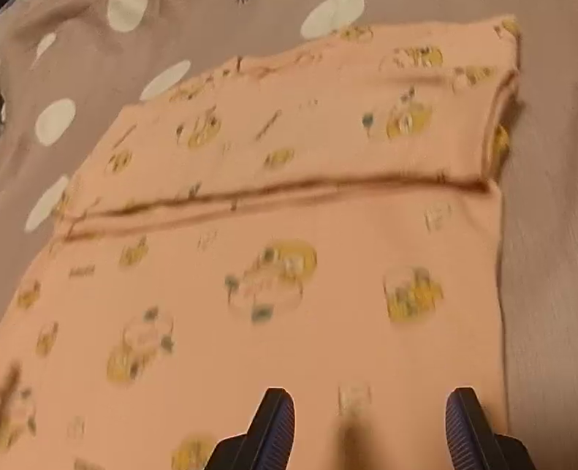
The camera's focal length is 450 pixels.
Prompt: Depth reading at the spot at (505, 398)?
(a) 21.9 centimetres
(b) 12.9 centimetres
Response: (b)

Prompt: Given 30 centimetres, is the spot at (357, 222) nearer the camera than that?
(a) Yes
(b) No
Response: (a)

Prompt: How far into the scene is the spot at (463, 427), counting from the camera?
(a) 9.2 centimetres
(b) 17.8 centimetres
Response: (a)

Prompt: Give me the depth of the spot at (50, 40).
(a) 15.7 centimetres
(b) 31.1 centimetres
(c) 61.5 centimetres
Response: (c)

